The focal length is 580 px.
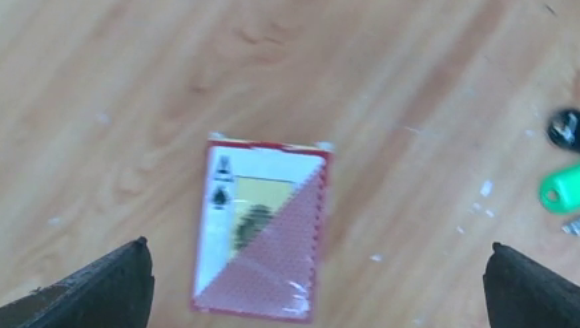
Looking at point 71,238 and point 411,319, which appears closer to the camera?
point 411,319

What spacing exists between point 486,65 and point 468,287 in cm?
12.2

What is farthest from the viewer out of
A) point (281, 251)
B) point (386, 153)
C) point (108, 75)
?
point (108, 75)

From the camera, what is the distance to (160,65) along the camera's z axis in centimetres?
33.8

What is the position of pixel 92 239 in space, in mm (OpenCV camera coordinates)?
(-111, 43, 330)

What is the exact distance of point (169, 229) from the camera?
32.5 centimetres

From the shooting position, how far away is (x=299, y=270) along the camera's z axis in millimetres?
292

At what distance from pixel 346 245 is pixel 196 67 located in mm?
132

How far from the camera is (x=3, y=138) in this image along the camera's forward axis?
345 mm

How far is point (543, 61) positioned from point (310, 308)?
184mm

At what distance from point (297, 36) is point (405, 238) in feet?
0.421

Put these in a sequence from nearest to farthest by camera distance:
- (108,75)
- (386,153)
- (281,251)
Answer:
(281,251), (386,153), (108,75)

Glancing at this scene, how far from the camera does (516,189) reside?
0.303 m

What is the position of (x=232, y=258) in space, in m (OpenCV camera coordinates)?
(-0.029, 0.049, 0.298)

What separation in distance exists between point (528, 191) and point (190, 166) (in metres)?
0.186

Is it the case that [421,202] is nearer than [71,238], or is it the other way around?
[421,202]

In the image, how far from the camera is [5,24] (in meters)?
0.354

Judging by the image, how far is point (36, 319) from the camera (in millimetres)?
95

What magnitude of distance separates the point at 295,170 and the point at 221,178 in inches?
1.55

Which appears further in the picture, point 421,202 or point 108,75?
point 108,75

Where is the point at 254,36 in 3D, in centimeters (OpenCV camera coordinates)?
(-2.0, -7.2, 33.3)

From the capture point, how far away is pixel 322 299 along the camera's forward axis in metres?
0.309

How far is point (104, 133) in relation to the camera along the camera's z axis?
0.337 metres
